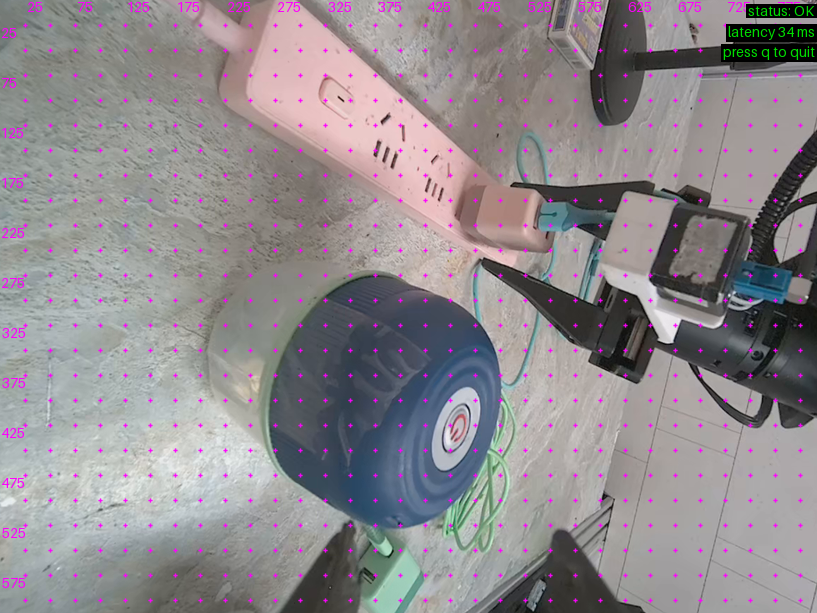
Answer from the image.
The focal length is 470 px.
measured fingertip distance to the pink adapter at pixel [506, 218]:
0.19 meters
